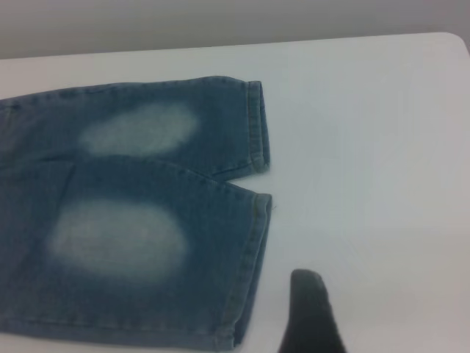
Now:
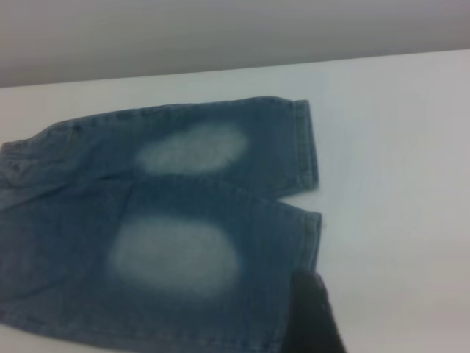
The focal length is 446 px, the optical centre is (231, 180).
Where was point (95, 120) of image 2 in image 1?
[35, 98]
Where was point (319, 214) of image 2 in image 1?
[270, 195]
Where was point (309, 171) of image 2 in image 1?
[260, 153]
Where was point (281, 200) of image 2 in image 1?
[231, 182]
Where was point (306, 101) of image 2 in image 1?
[259, 82]
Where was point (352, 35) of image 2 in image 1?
[305, 17]
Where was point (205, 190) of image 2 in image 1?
[153, 172]
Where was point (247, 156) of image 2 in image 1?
[197, 137]
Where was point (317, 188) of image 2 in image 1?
[268, 170]
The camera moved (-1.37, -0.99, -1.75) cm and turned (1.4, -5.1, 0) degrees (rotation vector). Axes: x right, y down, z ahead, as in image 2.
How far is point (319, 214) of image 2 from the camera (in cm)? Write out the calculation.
Match in image 1: (270, 195)
Lens distortion: small
With the camera's turn undone = (270, 195) rotated by (-1.4, 5.1, 0) degrees = (310, 206)
Parallax in x = 310 - 319 = -9 px, too small to triangulate
Estimated depth ~ 52.6 cm
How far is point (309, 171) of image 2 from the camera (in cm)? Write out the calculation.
Match in image 1: (260, 153)
Lens distortion: small
With the camera's turn undone = (260, 153) rotated by (-1.4, 5.1, 0) degrees = (300, 164)
Parallax in x = 300 - 309 = -9 px, too small to triangulate
Estimated depth ~ 57.4 cm
